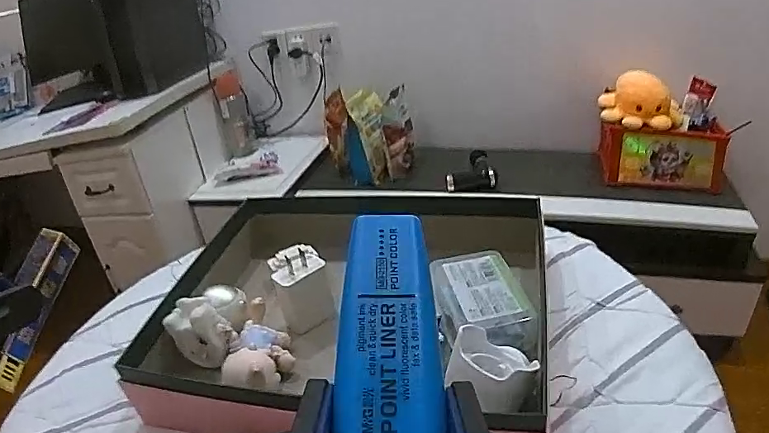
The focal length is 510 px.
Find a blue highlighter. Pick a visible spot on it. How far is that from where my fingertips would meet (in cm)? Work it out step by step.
Where the fingertips would meet: pixel (390, 410), depth ~ 12.9 cm
Blue highlighter: pixel (388, 398), depth ~ 10.5 cm
Forward = object depth - fingertip depth = 10.5 - 12.9 = -2.4 cm
Right of the fingertips ~ -0.1 cm
Down from the fingertips ~ -0.9 cm
Total distance = sqrt(forward**2 + right**2 + down**2) = sqrt((-2.4)**2 + (-0.1)**2 + (-0.9)**2) = 2.6 cm
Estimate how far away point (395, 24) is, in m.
1.286
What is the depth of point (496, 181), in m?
1.237
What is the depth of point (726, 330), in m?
1.115
